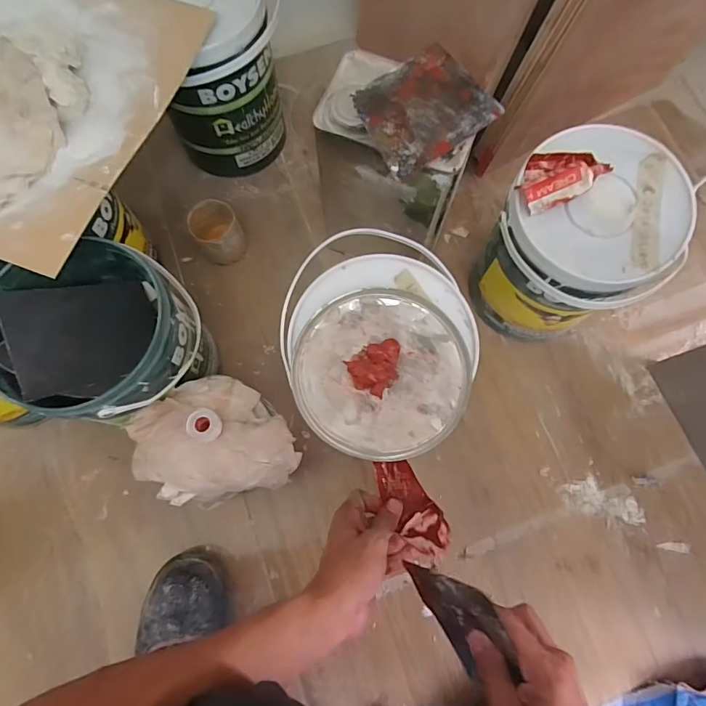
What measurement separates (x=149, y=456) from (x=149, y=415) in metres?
0.04

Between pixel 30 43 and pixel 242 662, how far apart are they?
583 millimetres

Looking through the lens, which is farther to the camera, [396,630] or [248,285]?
[248,285]

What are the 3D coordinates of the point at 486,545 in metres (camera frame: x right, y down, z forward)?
(0.166, 0.239, 0.549)

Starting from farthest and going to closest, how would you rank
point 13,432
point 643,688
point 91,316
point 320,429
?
point 13,432, point 643,688, point 91,316, point 320,429

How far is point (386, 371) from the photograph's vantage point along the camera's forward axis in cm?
37.9

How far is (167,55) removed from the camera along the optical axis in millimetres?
476

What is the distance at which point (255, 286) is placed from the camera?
0.65 meters

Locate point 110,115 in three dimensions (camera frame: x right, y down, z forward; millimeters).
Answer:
(-255, -250, 464)

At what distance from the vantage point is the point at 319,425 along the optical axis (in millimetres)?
362

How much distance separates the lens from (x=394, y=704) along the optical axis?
505mm

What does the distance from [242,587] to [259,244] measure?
0.47 meters

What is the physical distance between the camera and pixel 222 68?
0.50 metres

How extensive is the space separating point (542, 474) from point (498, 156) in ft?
1.47

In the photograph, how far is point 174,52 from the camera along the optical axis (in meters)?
0.48

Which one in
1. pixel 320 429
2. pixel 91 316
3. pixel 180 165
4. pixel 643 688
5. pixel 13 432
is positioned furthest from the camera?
pixel 180 165

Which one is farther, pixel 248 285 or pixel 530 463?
pixel 248 285

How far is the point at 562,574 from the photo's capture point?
0.55 m

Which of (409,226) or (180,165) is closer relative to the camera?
(409,226)

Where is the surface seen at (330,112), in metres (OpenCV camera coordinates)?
(-0.022, -0.237, 0.434)

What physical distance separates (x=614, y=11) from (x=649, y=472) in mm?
538

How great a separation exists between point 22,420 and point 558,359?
2.278 ft

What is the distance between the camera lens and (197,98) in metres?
0.54
